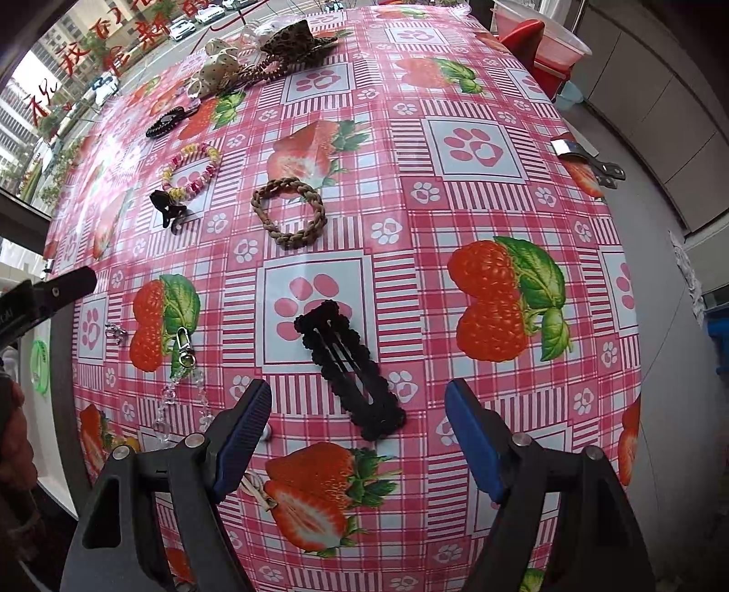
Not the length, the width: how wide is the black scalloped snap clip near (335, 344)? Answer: About 1.1 inches
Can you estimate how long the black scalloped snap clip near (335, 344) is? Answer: About 3.2 inches
